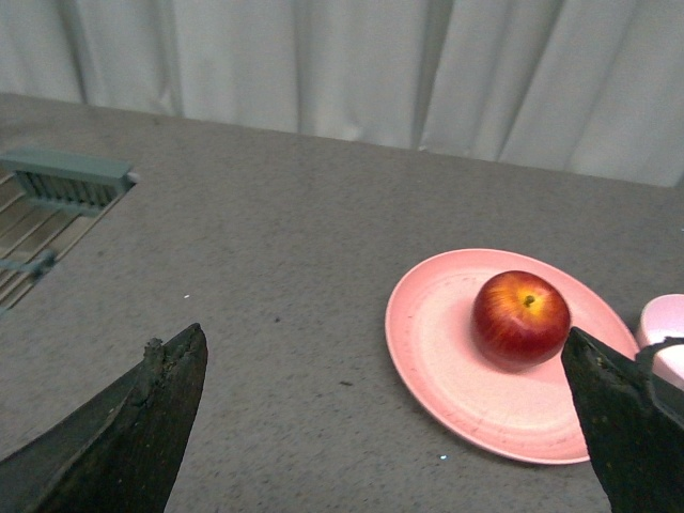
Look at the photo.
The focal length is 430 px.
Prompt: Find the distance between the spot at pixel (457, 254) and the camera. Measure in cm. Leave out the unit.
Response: 45.6

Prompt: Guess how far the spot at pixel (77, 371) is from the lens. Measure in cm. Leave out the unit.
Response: 36.8

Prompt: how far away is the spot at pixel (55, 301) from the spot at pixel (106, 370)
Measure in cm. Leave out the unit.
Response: 11.1

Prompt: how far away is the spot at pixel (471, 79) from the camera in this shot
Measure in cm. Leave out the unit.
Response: 59.5

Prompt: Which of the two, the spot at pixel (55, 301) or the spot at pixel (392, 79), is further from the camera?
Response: spot at pixel (392, 79)

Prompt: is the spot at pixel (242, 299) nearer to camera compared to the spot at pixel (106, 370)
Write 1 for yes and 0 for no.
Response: 0

